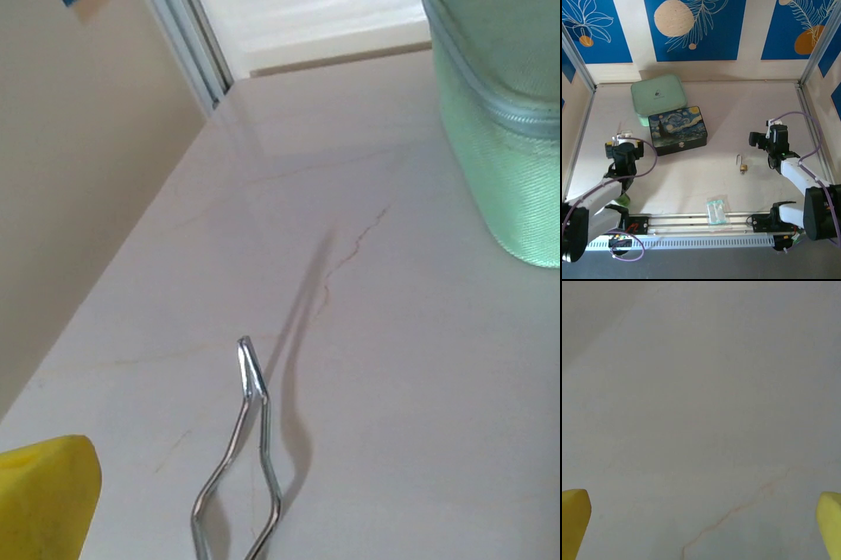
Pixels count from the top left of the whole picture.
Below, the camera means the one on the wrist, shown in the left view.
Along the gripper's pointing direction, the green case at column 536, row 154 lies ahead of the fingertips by 128 mm.
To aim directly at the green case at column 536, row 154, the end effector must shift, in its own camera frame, up.
